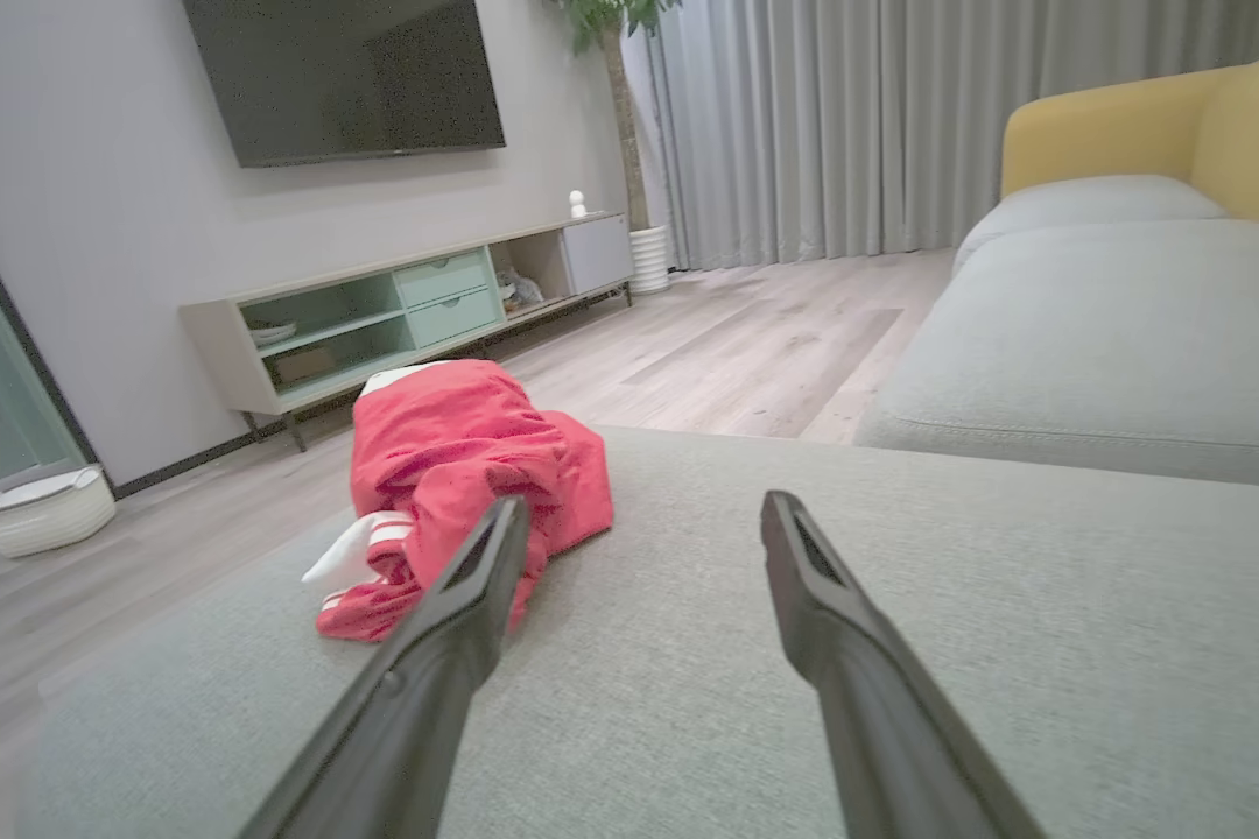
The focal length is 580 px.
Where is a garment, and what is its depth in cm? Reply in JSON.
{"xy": [459, 467], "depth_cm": 28.3}
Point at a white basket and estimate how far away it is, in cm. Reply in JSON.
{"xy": [41, 507], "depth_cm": 147.7}
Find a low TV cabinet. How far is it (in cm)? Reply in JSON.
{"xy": [414, 309], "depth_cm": 215.2}
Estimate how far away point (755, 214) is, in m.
3.71
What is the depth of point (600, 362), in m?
2.24
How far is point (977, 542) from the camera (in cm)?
29.3
